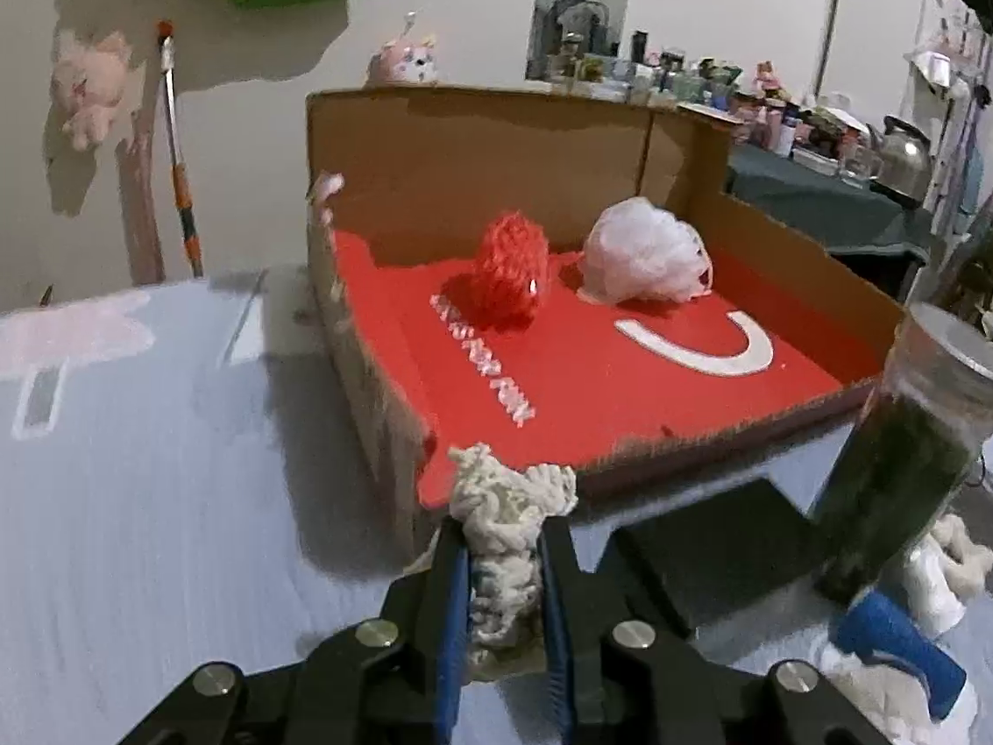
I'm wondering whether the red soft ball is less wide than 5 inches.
yep
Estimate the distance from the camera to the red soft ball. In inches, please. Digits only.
12.6
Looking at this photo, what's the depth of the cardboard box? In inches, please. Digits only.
14.1
